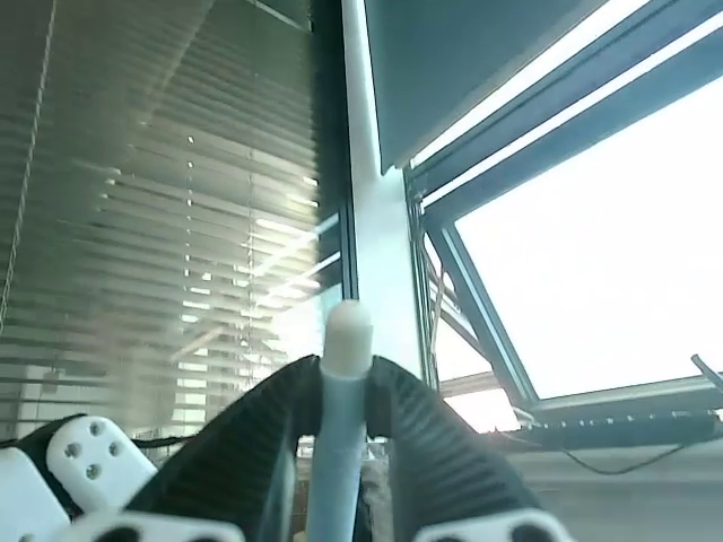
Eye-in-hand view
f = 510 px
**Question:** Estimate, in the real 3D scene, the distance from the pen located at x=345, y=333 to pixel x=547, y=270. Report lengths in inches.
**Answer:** 34.3 inches

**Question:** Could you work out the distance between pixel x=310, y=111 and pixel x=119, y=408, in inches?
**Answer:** 24.6 inches

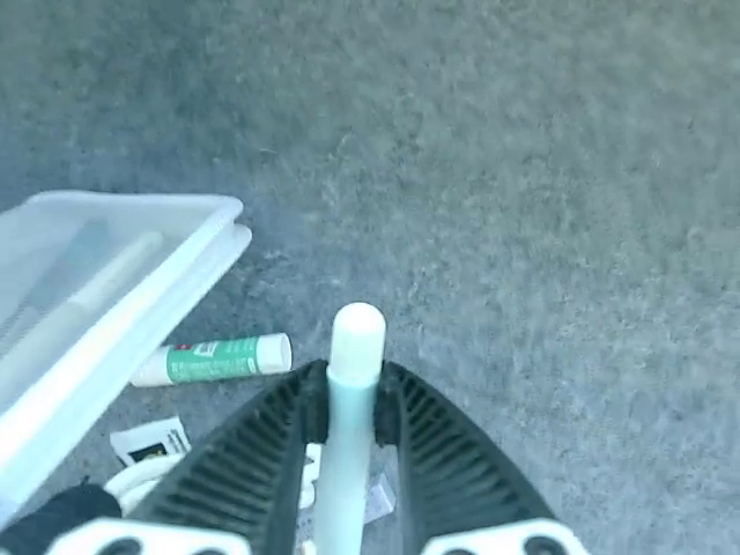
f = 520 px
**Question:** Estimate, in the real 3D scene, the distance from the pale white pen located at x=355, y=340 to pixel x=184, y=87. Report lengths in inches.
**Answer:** 9.0 inches

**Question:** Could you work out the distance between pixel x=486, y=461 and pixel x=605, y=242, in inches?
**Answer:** 8.0 inches

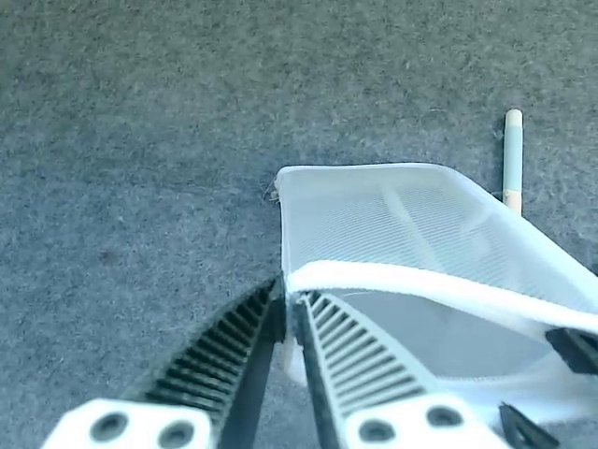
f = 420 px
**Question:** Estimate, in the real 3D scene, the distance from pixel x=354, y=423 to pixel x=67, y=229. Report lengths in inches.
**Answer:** 11.4 inches

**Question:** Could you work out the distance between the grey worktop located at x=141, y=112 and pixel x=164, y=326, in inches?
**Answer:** 6.1 inches

